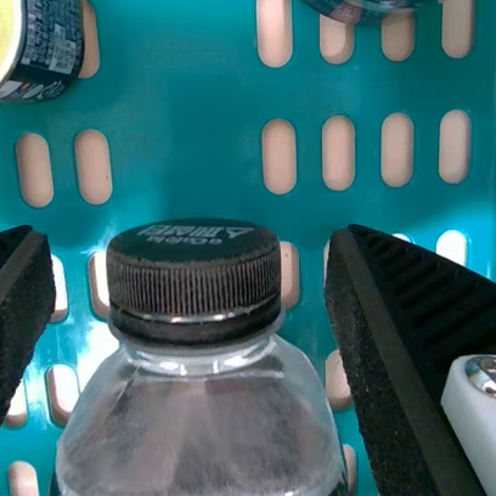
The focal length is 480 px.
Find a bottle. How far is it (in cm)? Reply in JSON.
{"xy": [204, 405], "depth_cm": 9.6}
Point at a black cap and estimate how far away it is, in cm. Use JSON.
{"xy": [193, 282], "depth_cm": 9.1}
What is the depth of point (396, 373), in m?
0.07
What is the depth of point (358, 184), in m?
0.15
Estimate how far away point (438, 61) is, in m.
0.14
